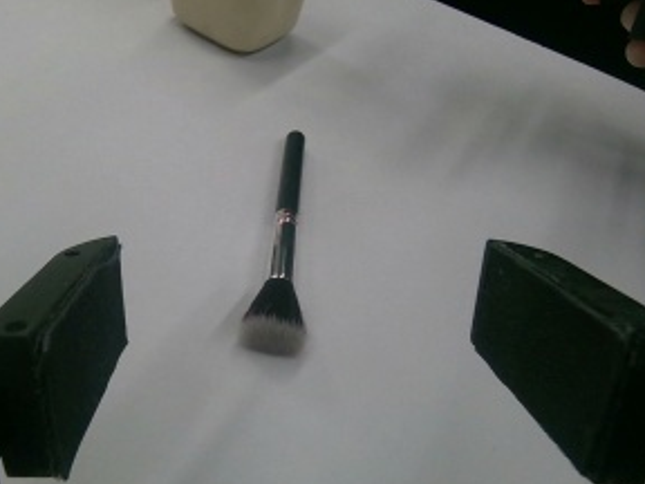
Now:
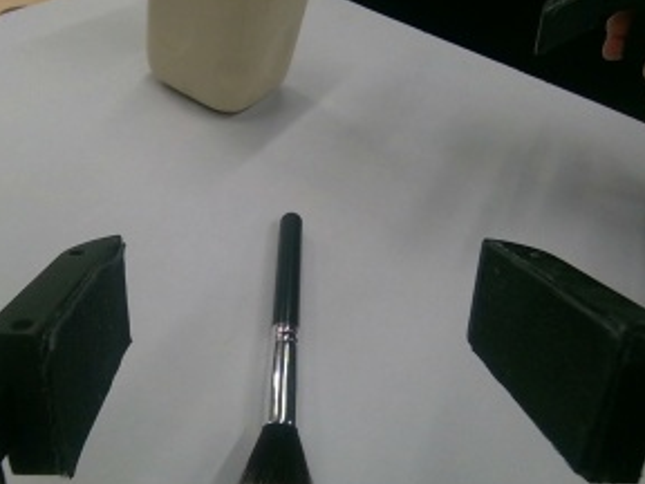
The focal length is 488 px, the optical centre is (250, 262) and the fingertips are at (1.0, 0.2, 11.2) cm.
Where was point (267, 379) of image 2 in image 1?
[270, 251]
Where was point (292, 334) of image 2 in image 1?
[293, 219]
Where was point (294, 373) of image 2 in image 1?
[292, 246]
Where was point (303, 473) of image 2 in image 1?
[297, 311]
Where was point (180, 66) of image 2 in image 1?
[201, 9]
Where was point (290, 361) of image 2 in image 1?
[289, 237]
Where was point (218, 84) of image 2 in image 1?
[234, 23]
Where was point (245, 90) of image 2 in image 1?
[258, 30]
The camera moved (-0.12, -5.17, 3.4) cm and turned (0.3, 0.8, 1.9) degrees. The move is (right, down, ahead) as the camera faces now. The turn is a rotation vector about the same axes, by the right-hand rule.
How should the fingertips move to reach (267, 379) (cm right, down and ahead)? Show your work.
Match in image 1: (270, 251)
Lens distortion: small
With the camera's turn undone = (270, 251) rotated by (-0.3, -0.8, -1.9) degrees = (263, 253)
Shift in y = 253 - 379 = -126 px
Pixels from centre = 253 - 262 = -9 px
Depth = (focal length × move down - pixels from centre × move ahead) / shift = (488 × (-5.17) - (-9) × 3.4) / (-126) = (-2522.96 - (-30.6)) / (-126) = -2492.36 / (-126) = 19.8 cm
Right of the camera = (x - centre x) × depth / focal length = (267 - 250) × 19.8 / 488 = 0.7 cm
Down from the camera = (y - centre y) × depth / focal length = (379 - 262) × 19.8 / 488 = 4.7 cm
Offset = (right, down, depth) - fingertips = (0.7, 4.7, 19.8) - (1.0, 0.2, 11.2) = (-0.3, 4.5, 8.6) cm
Between the fingers? no
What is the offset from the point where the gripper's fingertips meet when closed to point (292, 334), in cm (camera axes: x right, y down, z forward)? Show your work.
Match in image 1: (293, 219)
Lens distortion: small
With the camera's turn undone = (293, 219) rotated by (-0.3, -0.8, -1.9) degrees = (285, 220)
Shift in y = 220 - 334 = -114 px
Pixels from centre = 220 - 262 = -42 px
Depth = (focal length × move down - pixels from centre × move ahead) / shift = (488 × (-5.17) - (-42) × 3.4) / (-114) = (-2522.96 - (-142.8)) / (-114) = -2380.16 / (-114) = 20.9 cm
Right of the camera = (x - centre x) × depth / focal length = (292 - 250) × 20.9 / 488 = 1.8 cm
Down from the camera = (y - centre y) × depth / focal length = (334 - 262) × 20.9 / 488 = 3.1 cm
Offset = (right, down, depth) - fingertips = (1.8, 3.1, 20.9) - (1.0, 0.2, 11.2) = (0.8, 2.9, 9.7) cm
Between the fingers? no
